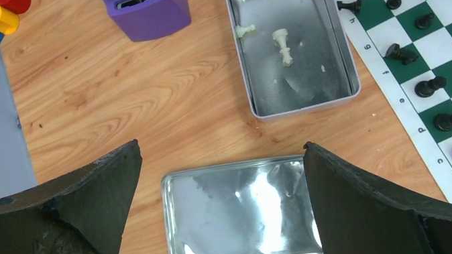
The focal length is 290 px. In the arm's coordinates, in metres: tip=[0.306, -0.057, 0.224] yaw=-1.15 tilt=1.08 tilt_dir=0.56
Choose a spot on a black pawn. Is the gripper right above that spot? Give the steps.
Black pawn: pixel (425, 88)
Where the gripper would land: (265, 158)
Error right in the image ≈ 0.175 m
Error up in the image ≈ 0.076 m
Image right, in the arm's axes = (cos(yaw), sin(yaw)) = (cos(-1.15), sin(-1.15)) = (0.408, -0.913)
Image up, in the arm's axes = (-sin(yaw), cos(yaw)) = (0.913, 0.408)
Move = error right * image right + error up * image up = 0.175 * (0.408, -0.913) + 0.076 * (0.913, 0.408) = (0.141, -0.129) m
New position = tip + move = (0.306, -0.057) + (0.141, -0.129) = (0.447, -0.186) m
Distance to move = sqrt(0.141^2 + (-0.129)^2) = 0.191 m
Lined up (within 0.02 m)? 0.191 >= 0.02, so no
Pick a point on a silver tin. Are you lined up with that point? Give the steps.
Silver tin: pixel (239, 222)
Where the gripper would land: (265, 158)
Error right in the image ≈ -0.033 m
Error up in the image ≈ -0.076 m
Image right, in the arm's axes = (cos(yaw), sin(yaw)) = (cos(-1.15), sin(-1.15)) = (0.408, -0.913)
Image up, in the arm's axes = (-sin(yaw), cos(yaw)) = (0.913, 0.408)
Move = error right * image right + error up * image up = -0.033 * (0.408, -0.913) + (-0.076) * (0.913, 0.408) = (-0.083, -0.001) m
New position = tip + move = (0.306, -0.057) + (-0.083, -0.001) = (0.223, -0.058) m
Distance to move = sqrt((-0.083)^2 + (-0.001)^2) = 0.083 m
Lined up (within 0.02 m)? 0.083 >= 0.02, so no
